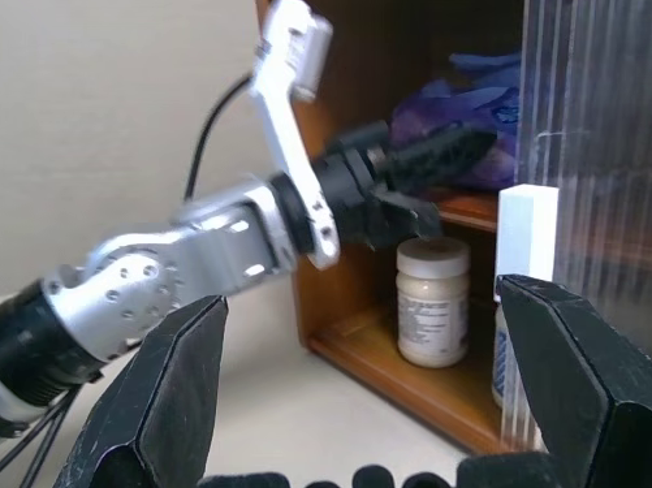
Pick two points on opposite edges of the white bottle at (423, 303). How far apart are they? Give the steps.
Physical size: about 5.5 cm
Edges: (398, 303), (467, 303)
Size in the image = 467 - 398 = 69 px
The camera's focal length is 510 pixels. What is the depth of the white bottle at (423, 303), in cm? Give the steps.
Depth = focal length * physical size / size in the image = 510 * 5.5 / 69 = 40.7 cm
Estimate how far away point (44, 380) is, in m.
0.239
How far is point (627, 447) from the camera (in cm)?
6.7
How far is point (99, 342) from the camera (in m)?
0.240
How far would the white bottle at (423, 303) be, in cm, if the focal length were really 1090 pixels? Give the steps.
Depth = focal length * physical size / size in the image = 1090 * 5.5 / 69 = 86.9 cm
